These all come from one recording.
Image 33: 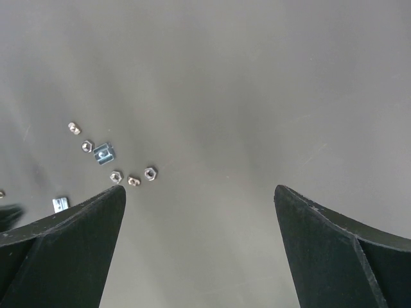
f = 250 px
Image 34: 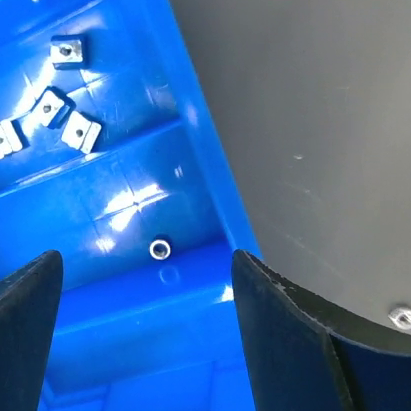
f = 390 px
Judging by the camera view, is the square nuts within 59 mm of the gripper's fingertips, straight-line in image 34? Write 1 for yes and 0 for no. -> 0
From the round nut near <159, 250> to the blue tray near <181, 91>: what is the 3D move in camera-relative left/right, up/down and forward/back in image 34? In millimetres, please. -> Right by 8 mm, then up by 74 mm, then back by 105 mm
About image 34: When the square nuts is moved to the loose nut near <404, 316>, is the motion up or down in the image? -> Down
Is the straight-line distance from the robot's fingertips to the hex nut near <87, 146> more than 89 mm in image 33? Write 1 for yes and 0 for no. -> 1
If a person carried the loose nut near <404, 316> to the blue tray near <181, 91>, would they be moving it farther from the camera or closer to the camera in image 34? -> Closer
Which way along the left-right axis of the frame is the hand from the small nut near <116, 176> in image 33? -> Right
